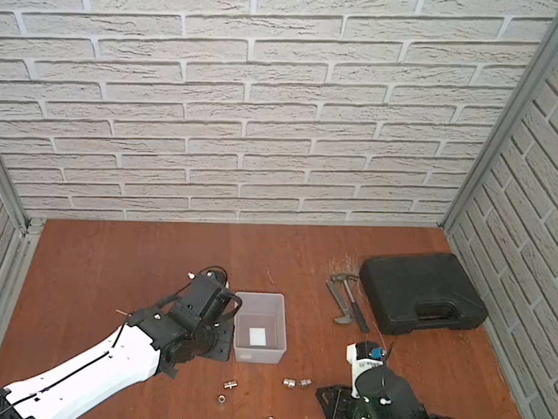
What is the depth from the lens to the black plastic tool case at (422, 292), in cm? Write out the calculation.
Edges: (369, 296), (475, 287)
Real size ≈ 24.8 cm
Size in the image = sqrt((475 - 369)^2 + (296 - 287)^2) = 106 px
Focal length ≈ 450 px
Distance from the camera = focal length * real size / size in the image = 450 * 24.8 / 106 = 105.3 cm
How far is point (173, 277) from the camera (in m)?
1.111
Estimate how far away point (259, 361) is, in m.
0.965
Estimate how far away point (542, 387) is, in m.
0.911
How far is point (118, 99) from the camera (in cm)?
98.9
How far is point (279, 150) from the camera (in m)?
1.096
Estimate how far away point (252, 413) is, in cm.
90.3
